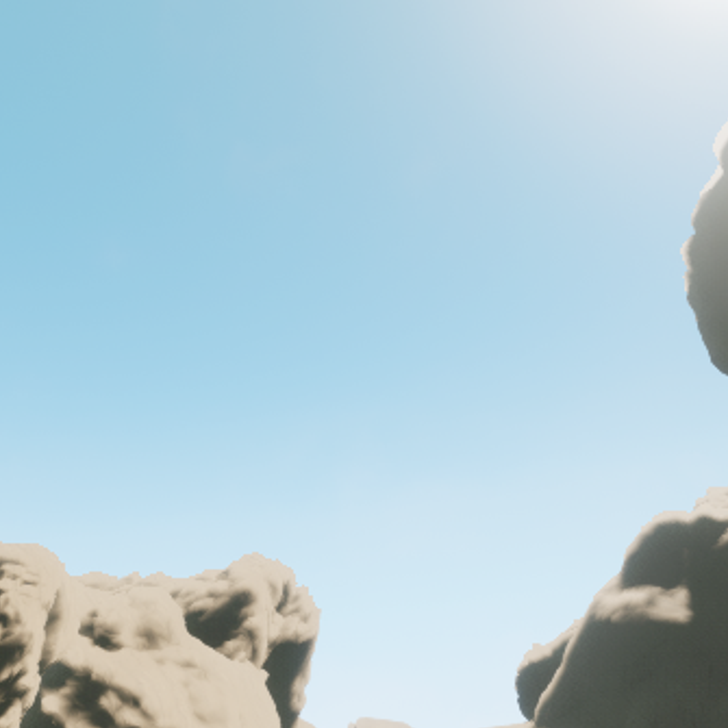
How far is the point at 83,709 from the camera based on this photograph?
72747mm

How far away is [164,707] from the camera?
73.4 metres

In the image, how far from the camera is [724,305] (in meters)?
37.3

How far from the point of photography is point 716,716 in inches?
3399

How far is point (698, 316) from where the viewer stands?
40.8 meters
